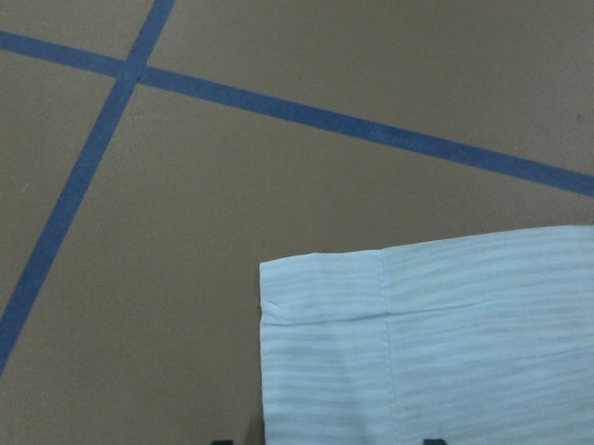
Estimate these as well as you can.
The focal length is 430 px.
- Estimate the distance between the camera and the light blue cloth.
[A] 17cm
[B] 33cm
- [A] 17cm
